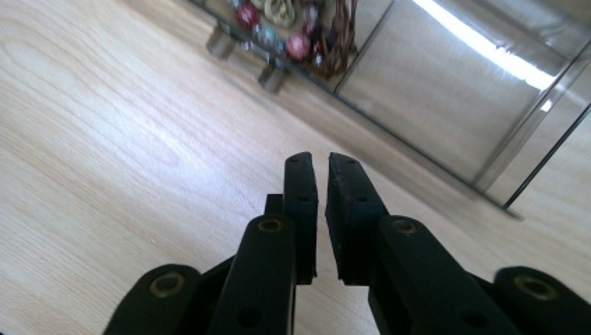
Does the camera see the point at <145, 173> from a shorter distance than the beaded jewellery at <297, 48>?
a) Yes b) No
-> b)
Identify whichever of the point at <365, 204> and the point at <234, 97> lies farther from the camera.
a) the point at <365, 204> b) the point at <234, 97>
-> b)
Can you tell how far the point at <462, 243> is from the camera?
a) 13.5 cm b) 6.6 cm
-> a)
Is the point at <271, 84> out past 10 cm from the camera?
a) Yes b) No
-> a)
How much distance lies between the point at <346, 105> and the beaded jewellery at <297, 48>, point to point?
a) 3.2 cm b) 5.9 cm
-> a)
6 cm: is the point at <538, 251> farther than that from the camera?
a) No b) Yes
-> b)
